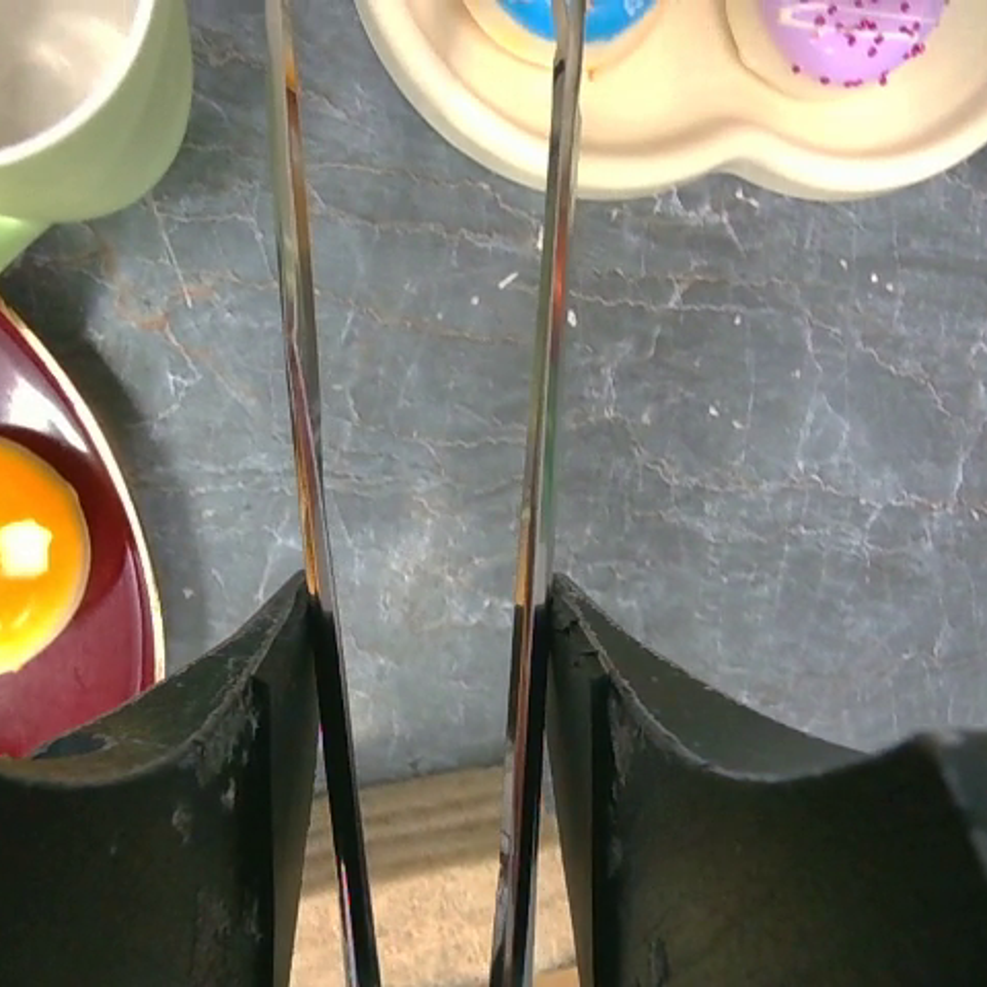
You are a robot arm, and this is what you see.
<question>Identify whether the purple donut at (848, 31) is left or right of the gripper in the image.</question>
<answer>Right, that's it.</answer>
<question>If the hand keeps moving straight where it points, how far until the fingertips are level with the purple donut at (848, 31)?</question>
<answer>Something like 18 cm.</answer>
